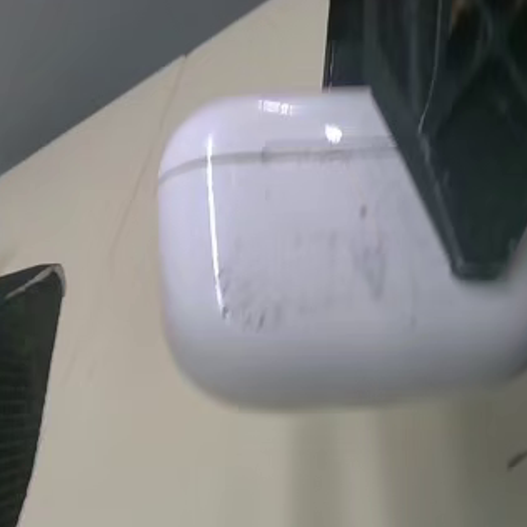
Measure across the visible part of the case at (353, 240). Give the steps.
True size ≈ 4.3 cm
Edges: (342, 90), (365, 404)
Size in the image = sqrt((365 - 342)^2 + (404 - 90)^2) = 315 px
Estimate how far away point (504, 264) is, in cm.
7.8
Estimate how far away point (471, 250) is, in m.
0.076
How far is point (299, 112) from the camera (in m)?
0.090
